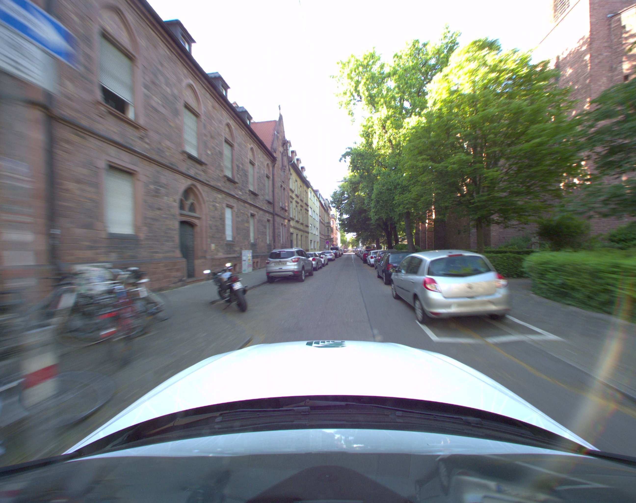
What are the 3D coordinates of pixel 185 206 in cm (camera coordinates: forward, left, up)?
(1039, 597, 189)

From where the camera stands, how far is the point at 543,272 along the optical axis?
6.43 m

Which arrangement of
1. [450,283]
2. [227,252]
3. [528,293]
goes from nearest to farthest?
[450,283]
[528,293]
[227,252]

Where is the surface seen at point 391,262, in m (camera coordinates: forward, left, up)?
(10.11, -2.92, -0.53)

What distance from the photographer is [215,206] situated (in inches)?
476

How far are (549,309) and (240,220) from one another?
14282 mm

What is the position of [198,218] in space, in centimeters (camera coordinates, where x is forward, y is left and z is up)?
(1114, 580, 145)

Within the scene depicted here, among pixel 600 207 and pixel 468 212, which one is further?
pixel 468 212

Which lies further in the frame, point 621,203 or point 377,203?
point 377,203

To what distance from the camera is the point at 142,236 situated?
25.7 ft

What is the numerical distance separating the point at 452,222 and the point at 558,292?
26.8m

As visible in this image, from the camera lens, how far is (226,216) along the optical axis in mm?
13600

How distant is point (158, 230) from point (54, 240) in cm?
312

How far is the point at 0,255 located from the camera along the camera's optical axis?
15.9ft

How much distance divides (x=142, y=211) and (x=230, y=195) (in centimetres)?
602

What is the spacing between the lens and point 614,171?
24.8 feet

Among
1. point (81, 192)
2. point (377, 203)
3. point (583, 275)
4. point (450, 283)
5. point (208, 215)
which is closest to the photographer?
point (450, 283)

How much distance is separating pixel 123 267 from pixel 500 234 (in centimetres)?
2670

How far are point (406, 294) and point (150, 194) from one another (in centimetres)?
874

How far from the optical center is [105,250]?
262 inches

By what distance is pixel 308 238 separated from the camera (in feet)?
123

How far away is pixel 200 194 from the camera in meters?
10.9

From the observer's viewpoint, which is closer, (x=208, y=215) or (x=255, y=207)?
(x=208, y=215)
